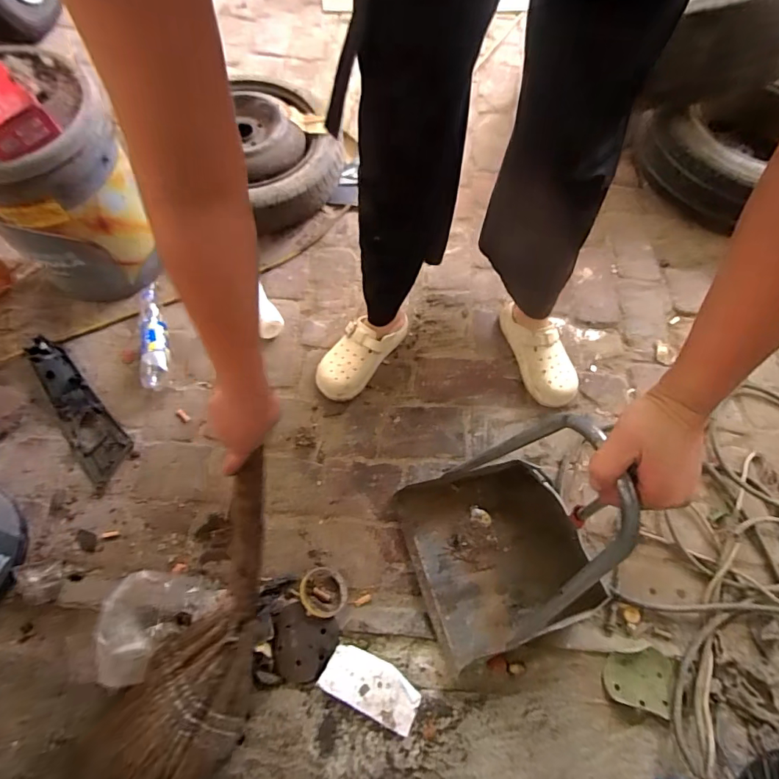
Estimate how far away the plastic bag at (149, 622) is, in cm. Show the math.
Edge pixels: (97, 683), (205, 577)
True span ~ 23.6 cm
Span in the image = sqrt((205 - 97)**2 + (683 - 577)**2) = 151 px
Focal length ~ 460 px
Distance = focal length * true span / span in the image = 460 * 23.6 / 151 = 71.9 cm
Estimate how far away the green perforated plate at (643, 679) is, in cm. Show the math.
Edge pixels: (601, 680), (674, 680)
True span ~ 11.9 cm
Span in the image = 674 - 601 = 73 px
Distance = focal length * true span / span in the image = 460 * 11.9 / 73 = 75.0 cm
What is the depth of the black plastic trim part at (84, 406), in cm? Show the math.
Edge pixels: (31, 340), (117, 469)
True span ~ 30.6 cm
Span in the image = sqrt((117 - 31)**2 + (469 - 340)**2) = 155 px
Distance = focal length * true span / span in the image = 460 * 30.6 / 155 = 90.8 cm
